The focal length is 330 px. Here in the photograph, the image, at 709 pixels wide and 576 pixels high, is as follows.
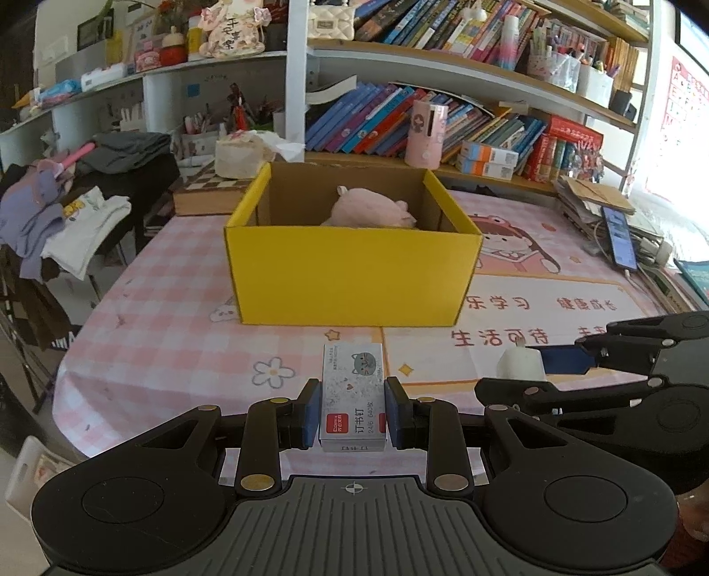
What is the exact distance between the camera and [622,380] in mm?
315

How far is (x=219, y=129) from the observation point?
30.71 inches

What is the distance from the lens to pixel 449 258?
1.014 feet

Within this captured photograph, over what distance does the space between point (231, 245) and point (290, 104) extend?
513 millimetres

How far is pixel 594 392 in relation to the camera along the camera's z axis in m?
0.109

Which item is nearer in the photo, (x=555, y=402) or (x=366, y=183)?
(x=555, y=402)

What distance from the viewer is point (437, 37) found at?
582mm

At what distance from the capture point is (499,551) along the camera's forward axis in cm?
4.0

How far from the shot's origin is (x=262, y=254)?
292 mm

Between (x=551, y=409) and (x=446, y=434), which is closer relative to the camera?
(x=446, y=434)

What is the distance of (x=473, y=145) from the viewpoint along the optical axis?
69.4 cm

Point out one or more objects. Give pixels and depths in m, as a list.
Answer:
- phone [621, 239]: 0.547 m
- pink plush toy [368, 213]: 0.407 m
- pink cylinder [426, 133]: 0.664 m
- small grey staple box [352, 395]: 0.147 m
- pink checked tablecloth [169, 337]: 0.323 m
- yellow cardboard box [355, 275]: 0.314 m

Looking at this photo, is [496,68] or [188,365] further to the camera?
[496,68]

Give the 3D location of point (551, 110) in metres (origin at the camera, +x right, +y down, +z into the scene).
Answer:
(0.643, -0.650, 0.816)

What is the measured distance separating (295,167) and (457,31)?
581 millimetres

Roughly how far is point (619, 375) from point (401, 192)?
40.4 centimetres

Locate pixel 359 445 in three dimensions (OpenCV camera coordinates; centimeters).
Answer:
(0.1, 6.0, 13.5)

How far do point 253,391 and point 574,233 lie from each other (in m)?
0.756
